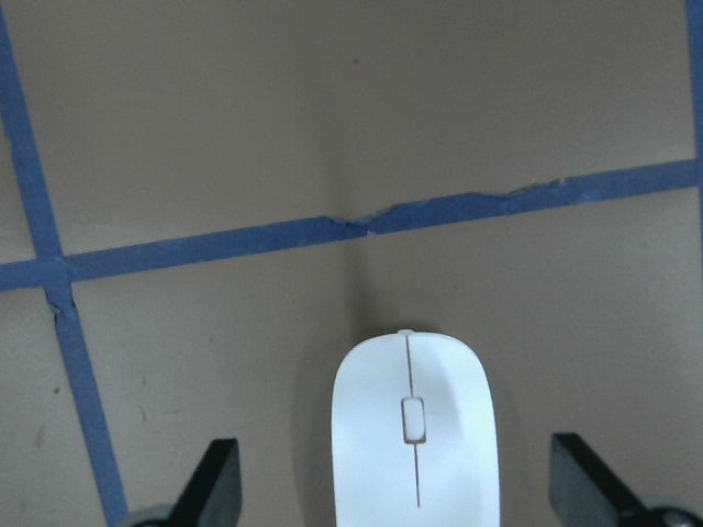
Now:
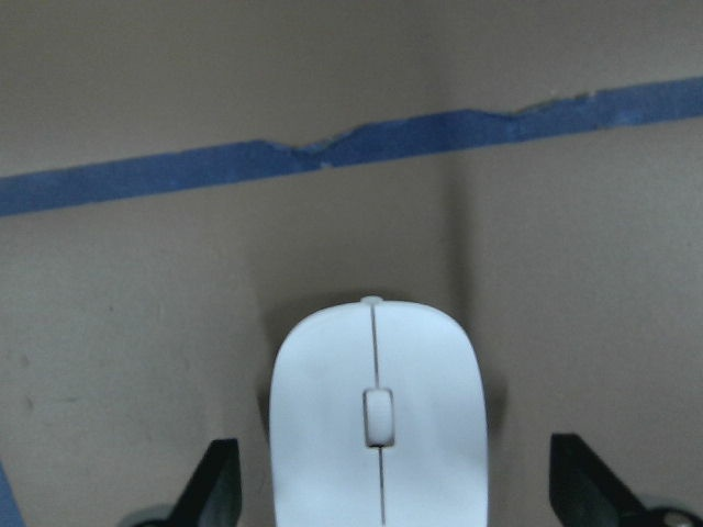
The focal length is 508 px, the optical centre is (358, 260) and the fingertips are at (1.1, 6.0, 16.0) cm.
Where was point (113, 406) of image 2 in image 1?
[207, 417]
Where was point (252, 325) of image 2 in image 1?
[315, 352]
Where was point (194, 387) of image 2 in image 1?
[270, 400]
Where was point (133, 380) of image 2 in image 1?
[224, 396]
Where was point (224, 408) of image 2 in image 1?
[293, 417]
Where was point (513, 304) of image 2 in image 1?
[513, 334]
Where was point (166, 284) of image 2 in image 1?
[252, 321]
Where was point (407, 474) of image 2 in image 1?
[435, 465]
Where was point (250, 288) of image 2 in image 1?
[315, 323]
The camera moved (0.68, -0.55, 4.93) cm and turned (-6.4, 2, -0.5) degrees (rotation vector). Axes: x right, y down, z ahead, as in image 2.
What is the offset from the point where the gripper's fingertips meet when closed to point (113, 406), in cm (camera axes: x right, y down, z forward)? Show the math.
Match in image 1: (207, 417)
Lens distortion: small
Without the rotation = (207, 417) rotated by (6.4, -2, 0.5) degrees = (191, 357)
Disparity in x = 191 - 113 = 78 px
Pixels from centre = 191 - 358 = -167 px
Depth = (focal length * move right - pixels from centre * move ahead) / disparity = (508 * 0.68 - (-167) * 4.93) / 78 = (345.44 - (-823.31)) / 78 = 1168.75 / 78 = 15.0 cm
Right of the camera = (x - centre x) * depth / focal length = (113 - 358) * 15.0 / 508 = -7.2 cm
Down from the camera = (y - centre y) * depth / focal length = (406 - 260) * 15.0 / 508 = 4.3 cm
Offset = (right, down, depth) - fingertips = (-7.2, 4.3, 15.0) - (1.1, 6.0, 16.0) = (-8.3, -1.7, -1.0) cm
Between the fingers? no
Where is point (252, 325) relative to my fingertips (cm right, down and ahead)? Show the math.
Match in image 1: (315, 352)
Lens distortion: small
Without the rotation = (315, 352) rotated by (6.4, -2, 0.5) degrees = (297, 294)
Disparity in x = 297 - 252 = 45 px
Pixels from centre = 297 - 358 = -61 px
Depth = (focal length * move right - pixels from centre * move ahead) / disparity = (508 * 0.68 - (-61) * 4.93) / 45 = (345.44 - (-300.73)) / 45 = 646.17 / 45 = 14.4 cm
Right of the camera = (x - centre x) * depth / focal length = (252 - 358) * 14.4 / 508 = -3.0 cm
Down from the camera = (y - centre y) * depth / focal length = (325 - 260) * 14.4 / 508 = 1.8 cm
Offset = (right, down, depth) - fingertips = (-3.0, 1.8, 14.4) - (1.1, 6.0, 16.0) = (-4.1, -4.2, -1.6) cm
Between the fingers? no
